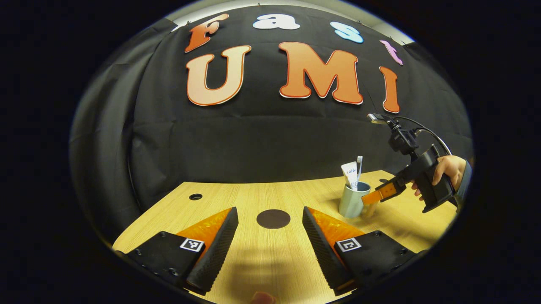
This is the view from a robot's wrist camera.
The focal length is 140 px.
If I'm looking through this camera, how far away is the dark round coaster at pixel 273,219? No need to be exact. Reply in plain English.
33 centimetres, roughly.
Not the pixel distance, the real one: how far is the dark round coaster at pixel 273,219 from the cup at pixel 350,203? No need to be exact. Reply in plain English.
Estimated: 22 centimetres.
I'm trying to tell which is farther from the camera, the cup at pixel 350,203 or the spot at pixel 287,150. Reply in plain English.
The spot at pixel 287,150 is further away.
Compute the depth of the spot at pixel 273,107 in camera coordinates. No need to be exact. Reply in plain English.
Looks like 49 centimetres.
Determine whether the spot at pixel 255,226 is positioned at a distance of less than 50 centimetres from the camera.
Yes.
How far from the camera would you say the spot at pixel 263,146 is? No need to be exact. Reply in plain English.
54 centimetres or so.
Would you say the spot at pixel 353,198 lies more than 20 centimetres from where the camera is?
Yes.
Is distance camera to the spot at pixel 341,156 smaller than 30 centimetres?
No.
